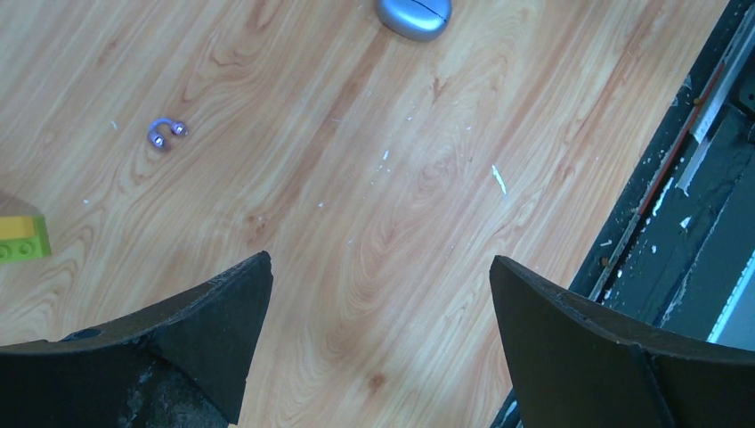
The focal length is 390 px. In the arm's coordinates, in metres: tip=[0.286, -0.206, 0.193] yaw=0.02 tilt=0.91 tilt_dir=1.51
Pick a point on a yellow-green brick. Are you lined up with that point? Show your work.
Yellow-green brick: pixel (23, 243)
Going straight down, the gripper lands at: (358, 241)
Offset right in the picture ≈ -0.251 m
Offset up in the picture ≈ -0.004 m
Picture right, in the arm's axes = (cos(yaw), sin(yaw)) = (cos(0.02), sin(0.02)) = (1.000, 0.020)
Picture up, in the arm's axes = (-sin(yaw), cos(yaw)) = (-0.020, 1.000)
Move = offset right × picture right + offset up × picture up = -0.251 × (1.000, 0.020) + (-0.004) × (-0.020, 1.000) = (-0.251, -0.009) m
Goal = tip + move = (0.286, -0.206) + (-0.251, -0.009) = (0.035, -0.215) m
Distance to move = √((-0.251)² + (-0.009)²) = 0.251 m
Lined up (within 0.02 m)? 0.251 ≥ 0.02, so no
